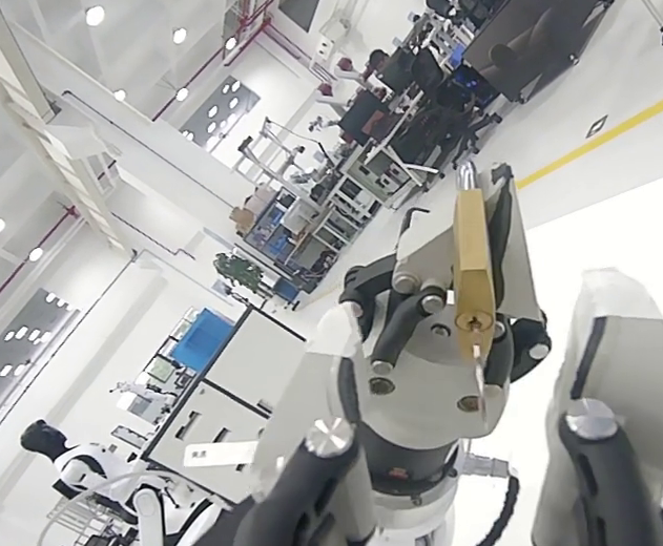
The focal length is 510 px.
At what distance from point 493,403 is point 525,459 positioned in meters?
0.284

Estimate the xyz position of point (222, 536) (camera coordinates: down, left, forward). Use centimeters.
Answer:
(4.3, 1.8, 8.1)

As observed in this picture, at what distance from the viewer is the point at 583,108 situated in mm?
2781

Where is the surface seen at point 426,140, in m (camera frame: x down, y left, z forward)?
(-1.270, -0.920, 4.847)

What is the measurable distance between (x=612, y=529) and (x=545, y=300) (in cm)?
52.9

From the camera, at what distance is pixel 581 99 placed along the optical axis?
291.3 cm

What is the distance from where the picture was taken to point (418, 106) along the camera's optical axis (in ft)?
15.531

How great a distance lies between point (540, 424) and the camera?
1.430 feet

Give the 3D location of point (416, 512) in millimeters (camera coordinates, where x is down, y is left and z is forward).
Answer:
(122, -43, 244)

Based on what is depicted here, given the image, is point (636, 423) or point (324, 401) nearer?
point (636, 423)

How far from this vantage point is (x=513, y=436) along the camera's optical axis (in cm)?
46.4

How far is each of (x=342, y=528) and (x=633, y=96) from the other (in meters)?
2.854

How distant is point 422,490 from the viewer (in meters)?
0.239

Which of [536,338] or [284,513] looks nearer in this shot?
[284,513]

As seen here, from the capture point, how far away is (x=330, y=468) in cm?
8.4

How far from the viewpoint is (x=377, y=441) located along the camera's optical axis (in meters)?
0.229

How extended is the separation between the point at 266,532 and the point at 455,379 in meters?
0.131

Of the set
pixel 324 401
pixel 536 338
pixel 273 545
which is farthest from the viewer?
pixel 536 338

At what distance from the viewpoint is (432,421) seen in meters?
0.202

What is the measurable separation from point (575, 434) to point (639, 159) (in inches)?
88.53

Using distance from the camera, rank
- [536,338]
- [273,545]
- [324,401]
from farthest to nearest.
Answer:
[536,338]
[324,401]
[273,545]

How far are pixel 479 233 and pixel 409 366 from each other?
0.230 ft
